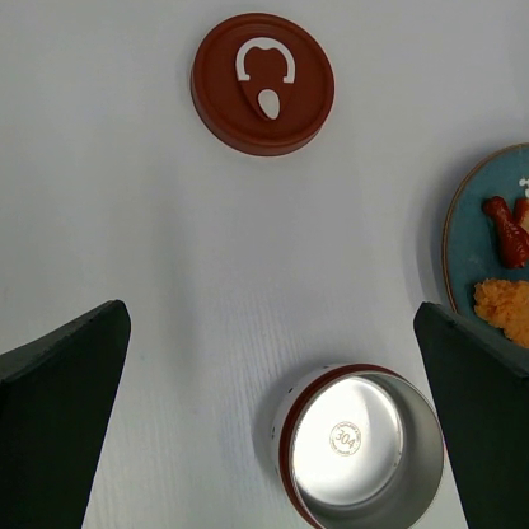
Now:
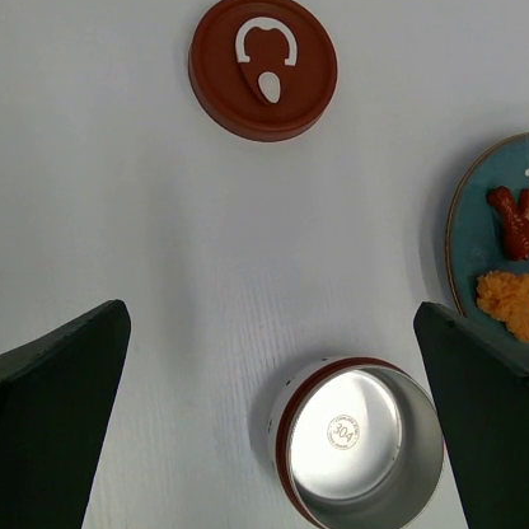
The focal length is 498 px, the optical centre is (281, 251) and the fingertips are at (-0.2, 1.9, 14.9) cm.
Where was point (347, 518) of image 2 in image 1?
[351, 523]
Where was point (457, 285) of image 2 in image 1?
[454, 292]
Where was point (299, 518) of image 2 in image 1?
[304, 524]
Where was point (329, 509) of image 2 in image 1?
[334, 515]
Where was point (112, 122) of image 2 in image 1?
[117, 138]
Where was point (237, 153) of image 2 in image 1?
[238, 167]
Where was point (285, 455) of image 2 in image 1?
[288, 461]
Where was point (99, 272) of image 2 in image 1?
[102, 283]
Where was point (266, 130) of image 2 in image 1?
[266, 145]
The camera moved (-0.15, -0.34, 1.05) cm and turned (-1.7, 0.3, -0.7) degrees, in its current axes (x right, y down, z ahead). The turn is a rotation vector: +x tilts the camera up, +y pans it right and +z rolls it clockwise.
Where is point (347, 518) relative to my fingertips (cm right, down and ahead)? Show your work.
In image 1: (351, 523)
Lens distortion: small
Without the rotation = (351, 523) rotated by (1.7, -0.3, 0.7) degrees = (344, 505)
Shift in y = 505 - 518 = -13 px
Pixels from centre = 505 - 251 = 254 px
Depth = (focal length * move down - pixels from centre * move ahead) / shift = (498 * (-0.34) - 254 * 1.05) / (-13) = (-169.32 - 266.7) / (-13) = -436.02 / (-13) = 33.5 cm
Right of the camera ≈ 4.5 cm
Down from the camera ≈ 18.2 cm
From the fingertips = (right, down, depth) - fingertips = (4.5, 18.2, 33.5) - (-0.2, 1.9, 14.9) = (4.7, 16.3, 18.6) cm
Between the fingers? no
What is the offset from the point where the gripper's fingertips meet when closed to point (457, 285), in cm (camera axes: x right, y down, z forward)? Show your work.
In image 1: (454, 292)
Lens distortion: small
Without the rotation = (454, 292) rotated by (1.7, -0.3, 0.7) degrees = (450, 279)
Shift in x = 450 - 457 = -7 px, too small to triangulate
Depth ≈ 38.2 cm
Right of the camera = (x - centre x) * depth / focal length = (457 - 281) * 38.2 / 498 = 13.5 cm
Down from the camera = (y - centre y) * depth / focal length = (285 - 251) * 38.2 / 498 = 2.6 cm
From the fingertips = (right, down, depth) - fingertips = (13.5, 2.6, 38.2) - (-0.2, 1.9, 14.9) = (13.7, 0.7, 23.3) cm
Between the fingers? no
